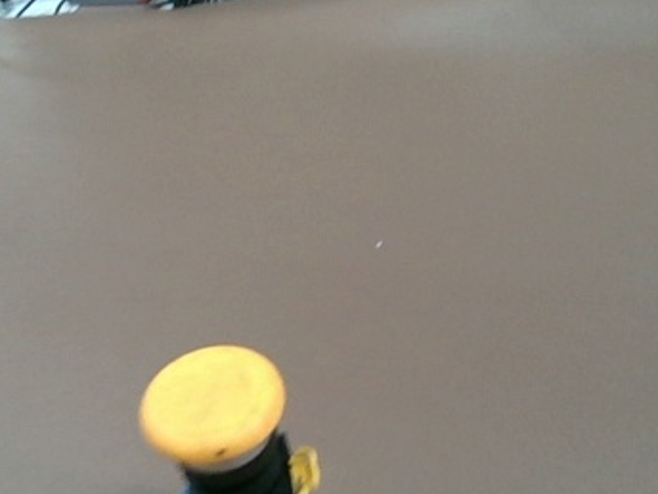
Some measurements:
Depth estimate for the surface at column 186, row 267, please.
About 358 millimetres.

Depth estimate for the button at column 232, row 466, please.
About 187 millimetres.

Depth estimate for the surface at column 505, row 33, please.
About 499 millimetres.

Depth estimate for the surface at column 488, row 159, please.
About 392 millimetres.

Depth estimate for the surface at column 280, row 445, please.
About 205 millimetres.

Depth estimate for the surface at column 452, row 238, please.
About 346 millimetres.

